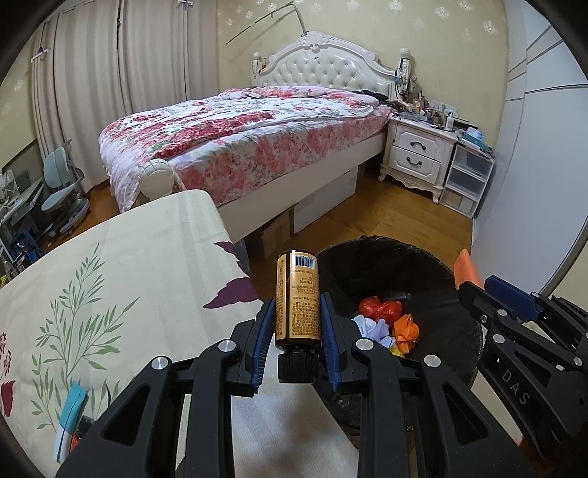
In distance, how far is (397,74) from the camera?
1.357 m

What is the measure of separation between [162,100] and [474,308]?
10.436 feet

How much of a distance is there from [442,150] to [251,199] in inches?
55.29

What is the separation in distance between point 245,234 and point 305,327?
30.34 inches

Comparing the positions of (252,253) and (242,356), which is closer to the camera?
(242,356)

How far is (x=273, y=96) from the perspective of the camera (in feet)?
4.914

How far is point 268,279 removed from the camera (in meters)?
1.016

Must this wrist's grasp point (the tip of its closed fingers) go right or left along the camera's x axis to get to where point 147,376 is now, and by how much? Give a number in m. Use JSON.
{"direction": "left", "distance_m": 0.048}

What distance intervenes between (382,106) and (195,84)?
7.936ft

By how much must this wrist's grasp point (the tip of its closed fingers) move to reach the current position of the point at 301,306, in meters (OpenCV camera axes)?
(0.003, -0.006, -0.023)

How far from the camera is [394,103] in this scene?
57.28 inches

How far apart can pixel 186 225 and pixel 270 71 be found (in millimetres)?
2786

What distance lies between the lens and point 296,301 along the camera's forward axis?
0.109 metres

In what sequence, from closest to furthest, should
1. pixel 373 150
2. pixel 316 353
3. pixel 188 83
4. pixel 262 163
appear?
1. pixel 316 353
2. pixel 262 163
3. pixel 373 150
4. pixel 188 83

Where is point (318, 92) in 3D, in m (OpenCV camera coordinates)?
(0.171, -1.168, 1.410)

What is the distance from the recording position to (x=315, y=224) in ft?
4.278

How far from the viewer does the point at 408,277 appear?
0.339 m

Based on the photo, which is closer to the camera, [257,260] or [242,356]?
[242,356]

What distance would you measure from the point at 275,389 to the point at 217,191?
61.7cm

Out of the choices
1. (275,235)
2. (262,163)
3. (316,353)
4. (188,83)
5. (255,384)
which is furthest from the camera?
(188,83)

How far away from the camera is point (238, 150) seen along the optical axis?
0.628m

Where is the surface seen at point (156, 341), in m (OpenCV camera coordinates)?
(-0.112, 0.076, 0.144)

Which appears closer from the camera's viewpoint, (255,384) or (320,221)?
(255,384)

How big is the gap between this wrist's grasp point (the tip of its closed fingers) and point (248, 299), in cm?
6.9

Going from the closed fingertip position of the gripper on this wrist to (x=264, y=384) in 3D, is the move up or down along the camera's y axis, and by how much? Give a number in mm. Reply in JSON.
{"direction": "down", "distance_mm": 59}

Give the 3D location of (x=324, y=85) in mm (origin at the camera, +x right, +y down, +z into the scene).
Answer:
(294, -1629, 1831)

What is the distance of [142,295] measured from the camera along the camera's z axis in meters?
0.177
